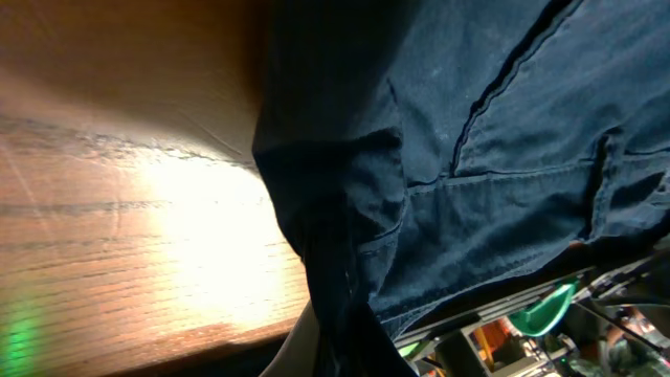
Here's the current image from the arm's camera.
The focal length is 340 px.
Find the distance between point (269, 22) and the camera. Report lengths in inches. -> Its depth is about 2.6 in.
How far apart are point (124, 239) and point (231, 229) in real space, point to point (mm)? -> Around 29 mm, point to point.
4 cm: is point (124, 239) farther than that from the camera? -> yes
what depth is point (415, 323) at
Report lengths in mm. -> It's about 217 mm away.
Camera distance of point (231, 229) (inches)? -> It's roughly 4.2 in from the lens.
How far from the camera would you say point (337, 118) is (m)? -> It's about 0.081 m away.
